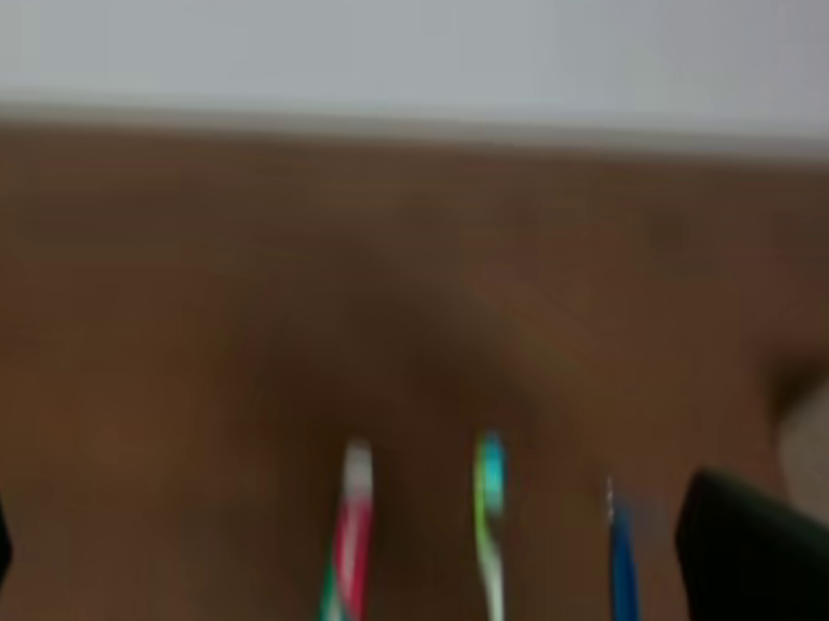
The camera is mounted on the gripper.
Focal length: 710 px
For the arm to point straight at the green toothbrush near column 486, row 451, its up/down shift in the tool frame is 24 centimeters down.
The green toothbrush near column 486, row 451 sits 38 centimeters from the gripper's fingertips.
